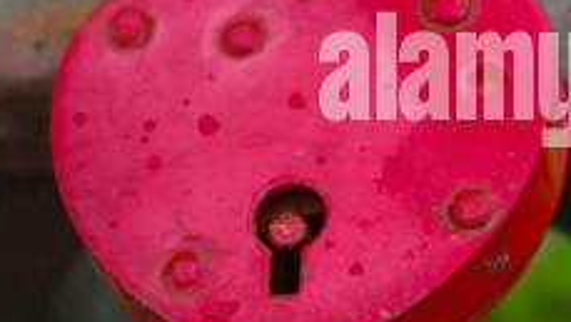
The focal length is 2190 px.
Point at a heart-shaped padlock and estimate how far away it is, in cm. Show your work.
Location: (307, 156)
Edge pixels: (83, 240), (552, 56)
Size in the image = √((552 - 83)² + (240 - 56)²) = 504 px
Real size ≈ 5.7 cm
Distance from the camera = focal length × real size / size in the image = 2190 × 5.7 / 504 = 24.8 cm
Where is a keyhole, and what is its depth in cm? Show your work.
Location: (287, 233)
Edge pixels: (280, 295), (295, 185)
Size in the image = √((295 - 280)² + (295 - 185)²) = 111 px
Real size ≈ 1.2 cm
Distance from the camera = focal length × real size / size in the image = 2190 × 1.2 / 111 = 23.7 cm
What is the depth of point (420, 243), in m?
0.244
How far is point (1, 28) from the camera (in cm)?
30.4
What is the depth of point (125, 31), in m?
0.257
